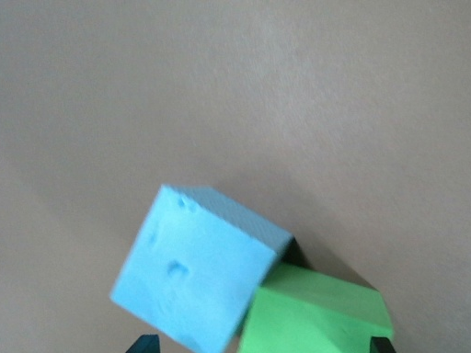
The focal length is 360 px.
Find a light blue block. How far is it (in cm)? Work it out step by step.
Pixel: (203, 252)
Opposite edges: (140, 231), (251, 298)
Apparent span = sqrt((251 - 140)^2 + (298 - 231)^2) = 130 px
Physical span ≈ 5.8 cm
Depth = focal length * physical span / apparent span = 360 * 5.8 / 130 = 16.1 cm
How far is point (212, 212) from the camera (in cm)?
15.7
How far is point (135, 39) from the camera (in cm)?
21.2
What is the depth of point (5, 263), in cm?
24.1
